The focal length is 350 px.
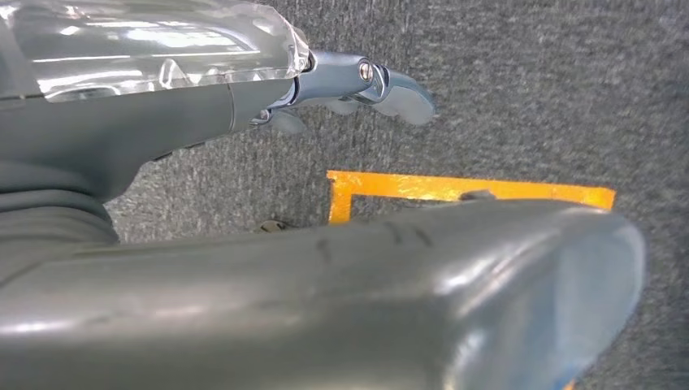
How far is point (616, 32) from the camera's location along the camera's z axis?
258mm

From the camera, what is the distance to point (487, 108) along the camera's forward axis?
27.8 cm

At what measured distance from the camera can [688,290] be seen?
299 millimetres

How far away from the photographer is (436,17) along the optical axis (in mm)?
261

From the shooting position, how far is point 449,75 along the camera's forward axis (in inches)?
10.81

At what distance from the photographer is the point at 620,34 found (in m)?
0.26

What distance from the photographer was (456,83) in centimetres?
27.5

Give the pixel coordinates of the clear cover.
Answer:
[155, 41]

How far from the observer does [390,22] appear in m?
0.27
